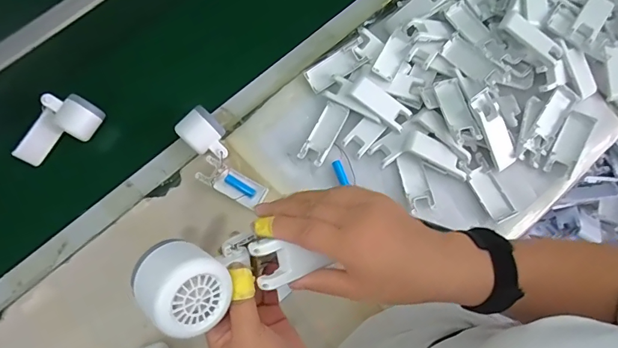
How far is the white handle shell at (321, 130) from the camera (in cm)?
64.6
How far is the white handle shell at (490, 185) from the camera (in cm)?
62.2
